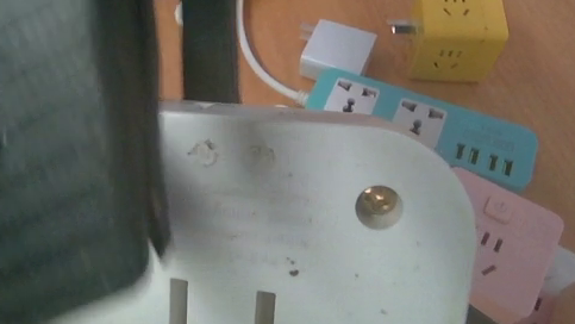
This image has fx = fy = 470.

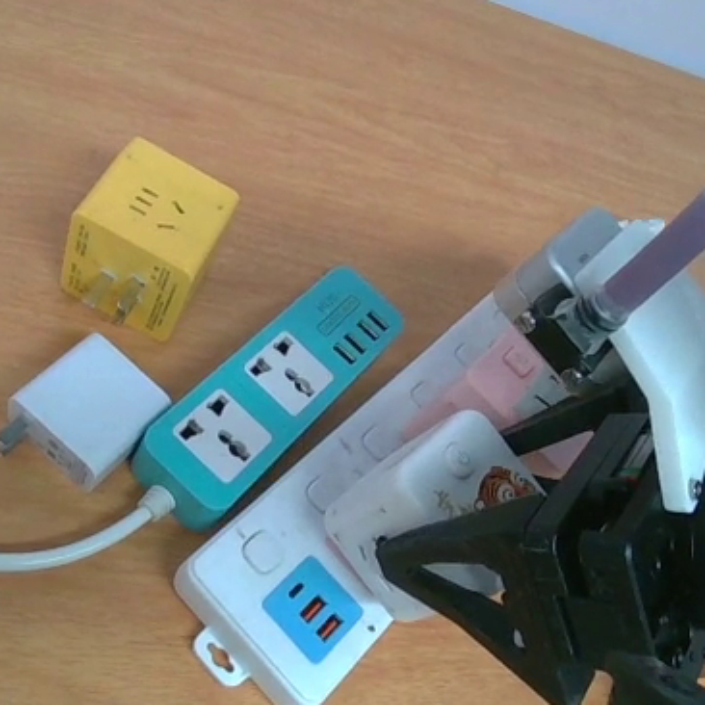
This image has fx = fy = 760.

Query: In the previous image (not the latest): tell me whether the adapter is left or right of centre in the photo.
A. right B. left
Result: A
